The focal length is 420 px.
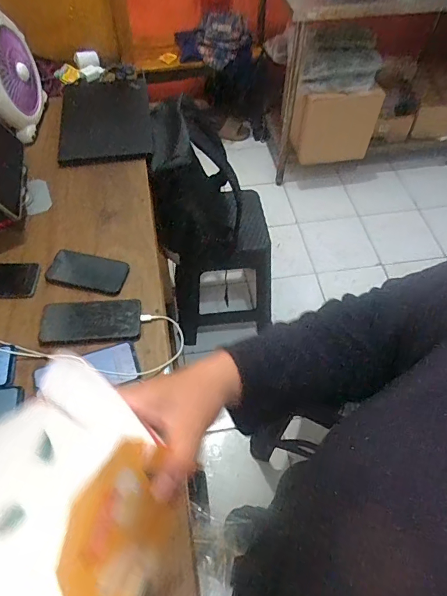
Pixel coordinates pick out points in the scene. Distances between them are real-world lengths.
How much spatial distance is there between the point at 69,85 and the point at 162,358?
877 mm

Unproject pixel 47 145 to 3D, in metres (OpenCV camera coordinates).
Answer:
(-0.418, -0.362, 0.991)

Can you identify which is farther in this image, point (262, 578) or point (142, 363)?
point (142, 363)

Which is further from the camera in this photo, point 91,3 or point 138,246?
point 91,3

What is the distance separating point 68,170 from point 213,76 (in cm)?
133.0

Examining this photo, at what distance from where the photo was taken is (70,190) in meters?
0.89

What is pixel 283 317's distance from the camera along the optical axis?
1.71m

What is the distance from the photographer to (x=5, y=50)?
88.1 cm

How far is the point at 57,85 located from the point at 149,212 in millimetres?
521

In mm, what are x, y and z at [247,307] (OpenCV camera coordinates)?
(92, 35, 1671)

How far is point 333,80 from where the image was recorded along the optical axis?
1602 mm

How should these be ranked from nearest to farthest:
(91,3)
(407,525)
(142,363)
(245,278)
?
(407,525), (142,363), (91,3), (245,278)

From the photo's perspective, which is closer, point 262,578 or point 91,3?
point 262,578

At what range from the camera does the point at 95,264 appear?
0.78 metres

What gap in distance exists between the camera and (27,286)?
0.76 metres

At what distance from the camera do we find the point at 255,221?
52.57 inches

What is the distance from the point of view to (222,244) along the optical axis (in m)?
1.34

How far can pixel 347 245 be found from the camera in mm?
1843

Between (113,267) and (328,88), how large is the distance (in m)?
1.26

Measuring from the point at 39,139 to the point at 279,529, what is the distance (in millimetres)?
983

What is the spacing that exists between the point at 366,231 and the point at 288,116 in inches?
23.47

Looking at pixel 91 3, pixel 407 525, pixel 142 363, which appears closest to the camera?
pixel 407 525

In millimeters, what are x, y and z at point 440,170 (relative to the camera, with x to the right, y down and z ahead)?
(993, -584, 1939)
